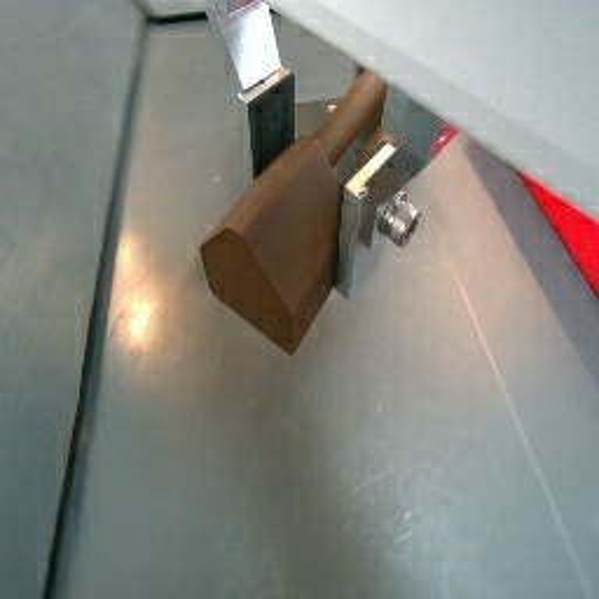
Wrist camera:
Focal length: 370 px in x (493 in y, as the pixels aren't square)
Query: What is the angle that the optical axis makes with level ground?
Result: 53 degrees.
